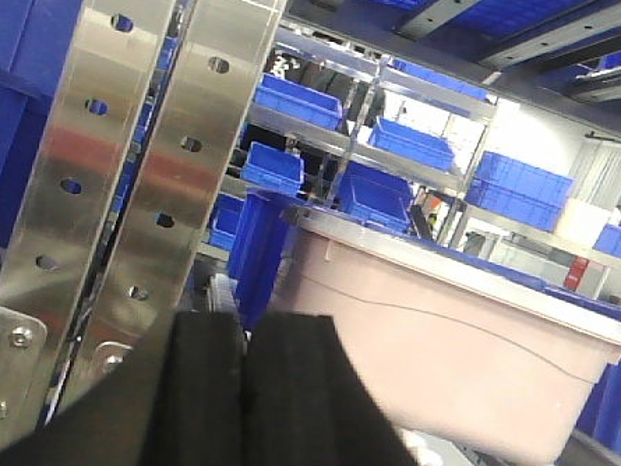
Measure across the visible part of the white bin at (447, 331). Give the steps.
Real span ~ 14.5 cm
Edge pixels: (410, 427), (472, 267)
Apparent span = sqrt((472 - 410)**2 + (427 - 267)**2) = 172 px
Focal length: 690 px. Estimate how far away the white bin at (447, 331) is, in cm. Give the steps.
Depth = focal length * real span / apparent span = 690 * 14.5 / 172 = 58.2 cm
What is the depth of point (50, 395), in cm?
42.9
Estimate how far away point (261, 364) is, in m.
0.097
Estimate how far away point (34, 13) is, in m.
0.790
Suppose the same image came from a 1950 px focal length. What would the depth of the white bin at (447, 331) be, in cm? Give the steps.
Depth = focal length * real span / apparent span = 1950 * 14.5 / 172 = 164.4 cm
